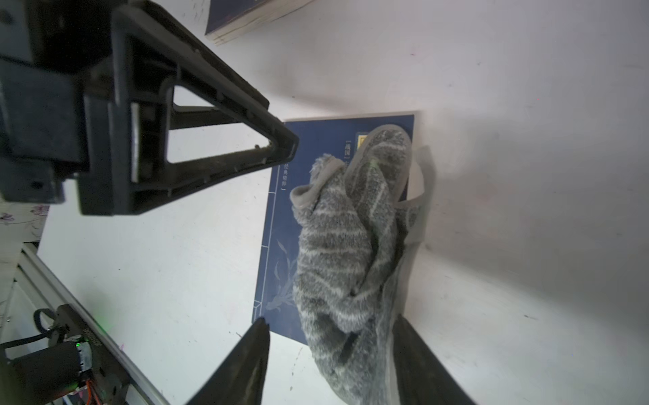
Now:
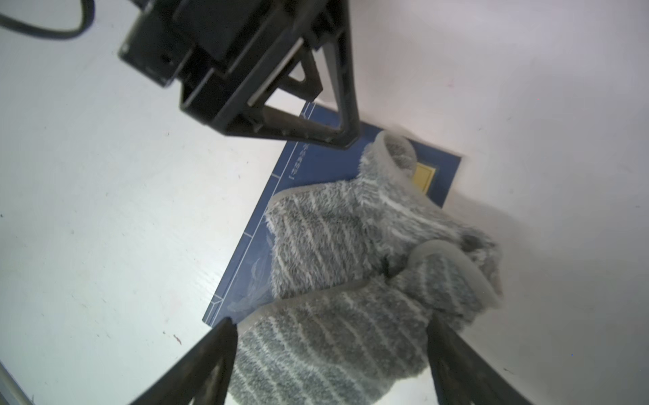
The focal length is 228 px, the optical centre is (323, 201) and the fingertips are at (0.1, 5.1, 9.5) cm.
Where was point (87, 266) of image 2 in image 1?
[173, 292]
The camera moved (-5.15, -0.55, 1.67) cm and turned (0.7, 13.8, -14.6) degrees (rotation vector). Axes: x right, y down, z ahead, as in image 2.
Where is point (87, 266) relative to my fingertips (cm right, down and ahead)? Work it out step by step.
In image 1: (173, 292)
Lens distortion: small
Corrected for the turn = (173, 292) rotated by (-0.7, -13.8, 14.6) degrees = (51, 259)
Parallax in x = 51 - 87 = -36 px
Pixels from centre = 51 - 323 = -272 px
Depth = (focal length × move right - pixels from centre × move ahead) / parallax = (228 × (-5.15) - (-272) × 1.67) / (-36) = (-1174.2 - (-454.24)) / (-36) = -719.96 / (-36) = 20.0 cm
Right of the camera ≈ -20.8 cm
Down from the camera ≈ 5.3 cm
Offset = (right, down, depth) - fingertips = (-20.8, 5.3, 20.0) - (0.1, 5.1, 9.5) = (-20.9, 0.2, 10.5) cm
Between the fingers? no
